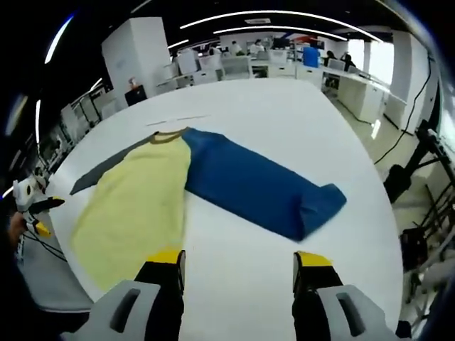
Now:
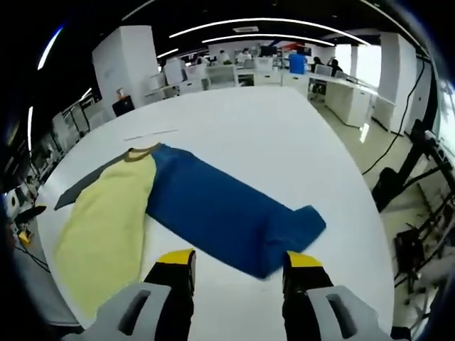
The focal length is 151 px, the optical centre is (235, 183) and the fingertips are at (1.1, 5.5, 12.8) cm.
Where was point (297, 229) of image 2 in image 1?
[323, 202]
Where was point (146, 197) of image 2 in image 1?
[186, 175]
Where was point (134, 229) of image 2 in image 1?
[173, 204]
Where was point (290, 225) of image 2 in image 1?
[317, 198]
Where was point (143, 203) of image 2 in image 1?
[183, 180]
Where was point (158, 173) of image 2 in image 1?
[193, 153]
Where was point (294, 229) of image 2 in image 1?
[321, 201]
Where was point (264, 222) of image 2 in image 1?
[296, 195]
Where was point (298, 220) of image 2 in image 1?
[324, 195]
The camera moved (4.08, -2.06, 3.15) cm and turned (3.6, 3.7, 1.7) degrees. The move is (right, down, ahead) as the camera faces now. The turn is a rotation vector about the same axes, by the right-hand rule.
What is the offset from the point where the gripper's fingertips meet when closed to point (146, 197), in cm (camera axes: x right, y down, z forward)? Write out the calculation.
Same point in image 1: (186, 175)
Lens distortion: too large to triangulate
Estimated depth ≈ 21.2 cm
Right of the camera ≈ -14.3 cm
Down from the camera ≈ 2.4 cm
From the fingertips = (right, down, depth) - fingertips = (-14.3, 2.4, 21.2) - (1.1, 5.5, 12.8) = (-15.4, -3.1, 8.4) cm
Between the fingers? no
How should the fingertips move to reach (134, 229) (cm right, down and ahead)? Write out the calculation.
Same point in image 1: (173, 204)
Lens distortion: too large to triangulate
Estimated depth ≈ 18.0 cm
Right of the camera ≈ -15.0 cm
Down from the camera ≈ 6.9 cm
From the fingertips = (right, down, depth) - fingertips = (-15.0, 6.9, 18.0) - (1.1, 5.5, 12.8) = (-16.1, 1.4, 5.2) cm
Between the fingers? no
